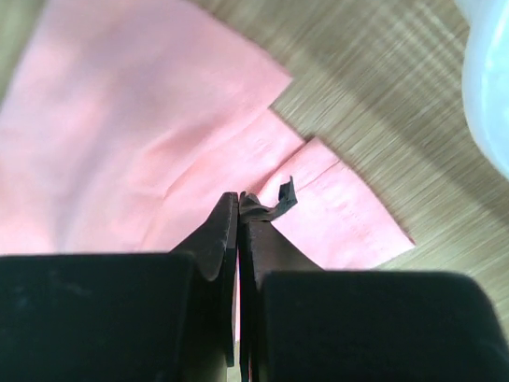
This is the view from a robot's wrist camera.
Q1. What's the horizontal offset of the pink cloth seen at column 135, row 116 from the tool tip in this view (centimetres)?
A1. 5.6 centimetres to the left

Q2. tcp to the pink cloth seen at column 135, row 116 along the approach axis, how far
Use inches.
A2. about 2.4 inches

